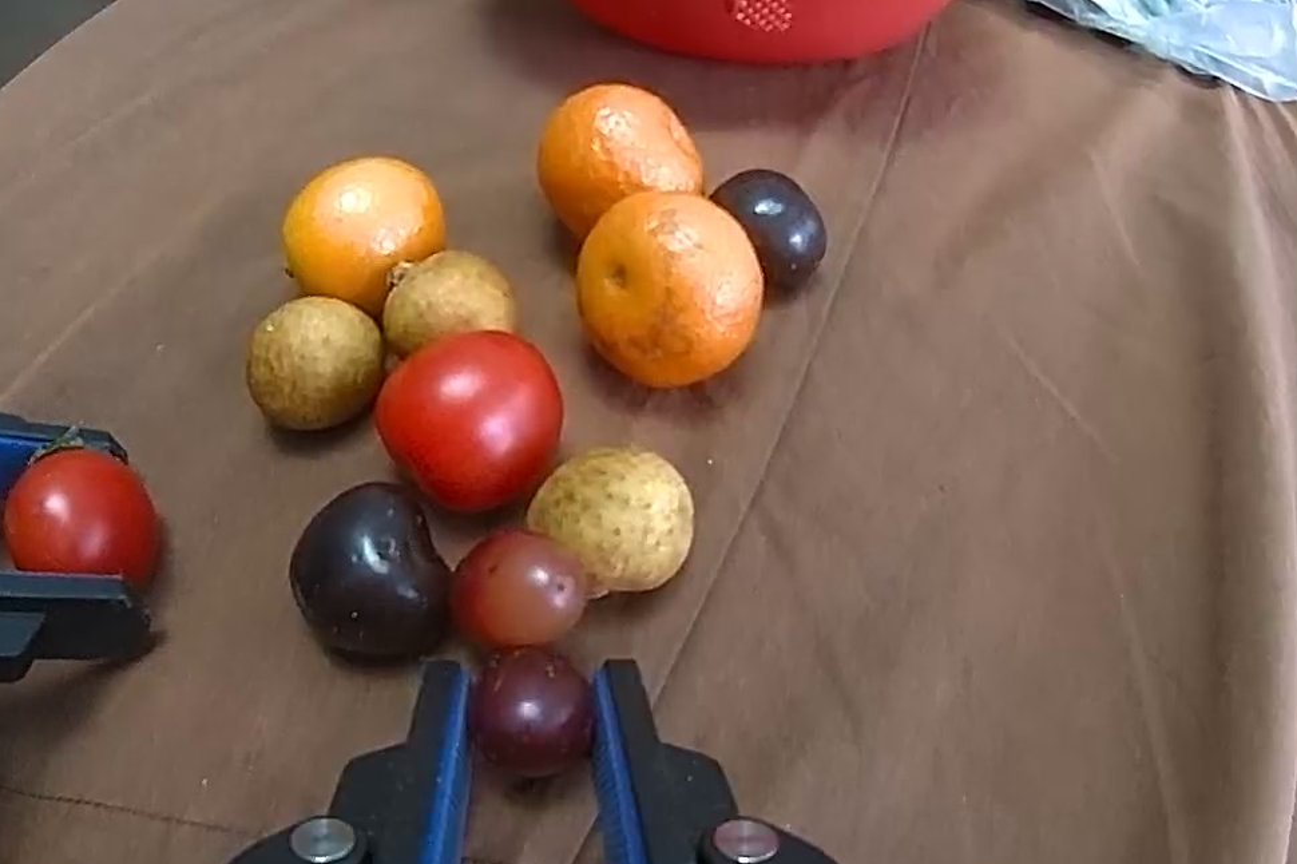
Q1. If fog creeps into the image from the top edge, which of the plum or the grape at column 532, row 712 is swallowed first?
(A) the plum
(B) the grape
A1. (A)

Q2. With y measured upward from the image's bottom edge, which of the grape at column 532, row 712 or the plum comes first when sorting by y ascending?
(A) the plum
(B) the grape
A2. (B)

